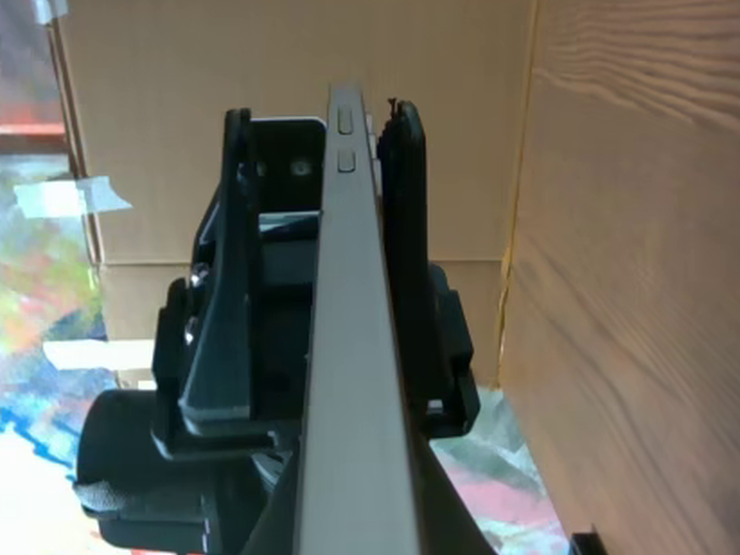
(1) Which is the more faraway one, pixel [525, 232] or pixel [458, 484]?
Solution: Of pixel [525, 232] and pixel [458, 484], the more remote from the camera is pixel [458, 484].
(2) Which is the more faraway one, pixel [724, 293] or pixel [493, 539]?
Solution: Of pixel [724, 293] and pixel [493, 539], the more remote from the camera is pixel [493, 539].
(3) Which is the more faraway one, pixel [184, 132] or pixel [324, 514]?
Solution: Of pixel [184, 132] and pixel [324, 514], the more remote from the camera is pixel [184, 132].
